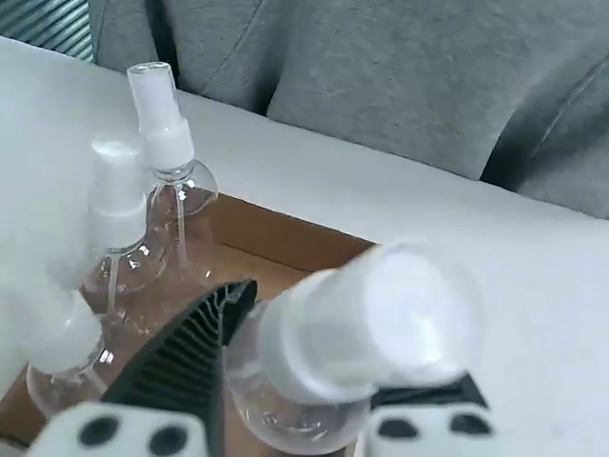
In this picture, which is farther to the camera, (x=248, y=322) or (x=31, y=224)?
(x=31, y=224)

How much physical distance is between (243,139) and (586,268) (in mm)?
305

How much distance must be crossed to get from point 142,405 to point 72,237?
262mm

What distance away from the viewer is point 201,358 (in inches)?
3.78

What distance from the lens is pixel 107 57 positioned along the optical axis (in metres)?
0.414

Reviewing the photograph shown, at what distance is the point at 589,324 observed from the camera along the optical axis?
0.313m

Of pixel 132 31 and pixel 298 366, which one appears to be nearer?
pixel 298 366

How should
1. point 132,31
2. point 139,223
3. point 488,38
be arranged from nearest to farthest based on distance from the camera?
point 139,223 < point 488,38 < point 132,31

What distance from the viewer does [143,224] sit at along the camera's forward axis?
0.183 m

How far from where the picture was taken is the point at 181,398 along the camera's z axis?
86 millimetres

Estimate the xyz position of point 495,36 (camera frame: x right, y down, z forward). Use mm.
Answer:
(113, -120, 268)

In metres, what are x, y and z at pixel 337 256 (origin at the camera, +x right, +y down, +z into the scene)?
(0.016, 0.018, 0.281)

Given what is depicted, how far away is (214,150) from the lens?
0.371 meters

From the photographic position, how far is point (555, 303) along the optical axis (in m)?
0.321

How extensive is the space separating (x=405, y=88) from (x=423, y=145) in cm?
5.8

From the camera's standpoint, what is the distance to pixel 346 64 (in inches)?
12.75

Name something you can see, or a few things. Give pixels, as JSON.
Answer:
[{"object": "spray-topped bottle", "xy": [381, 325]}]

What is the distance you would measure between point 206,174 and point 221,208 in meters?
0.051
